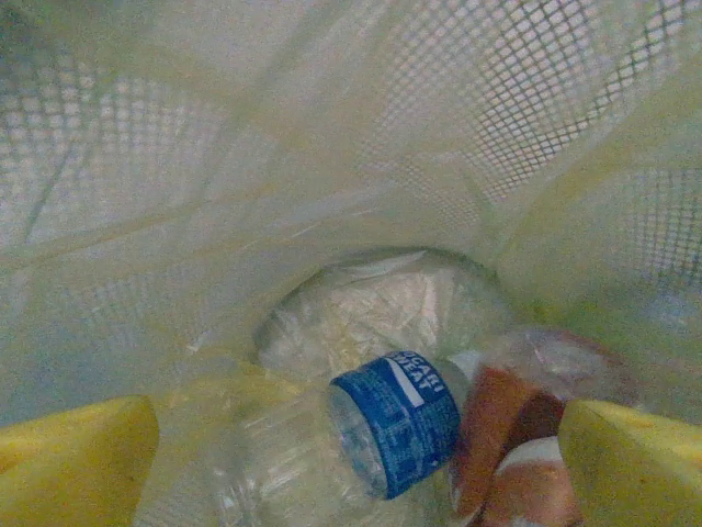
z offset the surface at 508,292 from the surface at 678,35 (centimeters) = 16.9
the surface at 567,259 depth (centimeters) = 18.4
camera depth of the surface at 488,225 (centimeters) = 20.0
